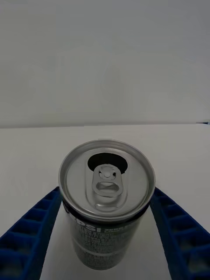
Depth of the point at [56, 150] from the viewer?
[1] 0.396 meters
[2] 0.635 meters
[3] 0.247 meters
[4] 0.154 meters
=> [3]
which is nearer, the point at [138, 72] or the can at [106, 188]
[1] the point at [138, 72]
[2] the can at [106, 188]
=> [2]
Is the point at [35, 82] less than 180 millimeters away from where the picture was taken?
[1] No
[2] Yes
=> [1]
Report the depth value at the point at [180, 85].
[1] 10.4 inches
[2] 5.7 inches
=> [1]
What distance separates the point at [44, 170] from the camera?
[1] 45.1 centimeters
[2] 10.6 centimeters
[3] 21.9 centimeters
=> [3]
